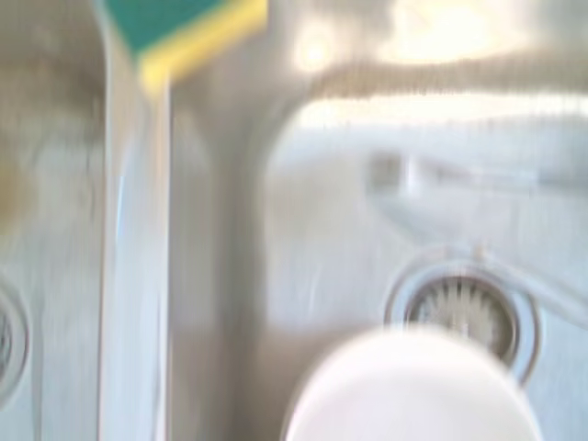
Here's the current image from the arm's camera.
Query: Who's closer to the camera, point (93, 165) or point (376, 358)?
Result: point (376, 358)
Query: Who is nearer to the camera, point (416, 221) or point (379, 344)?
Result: point (379, 344)
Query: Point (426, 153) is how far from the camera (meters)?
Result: 0.42
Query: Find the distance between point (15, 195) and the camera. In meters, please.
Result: 0.44
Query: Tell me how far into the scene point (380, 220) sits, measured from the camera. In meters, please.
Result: 0.43
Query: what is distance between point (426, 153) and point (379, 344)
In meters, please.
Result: 0.16
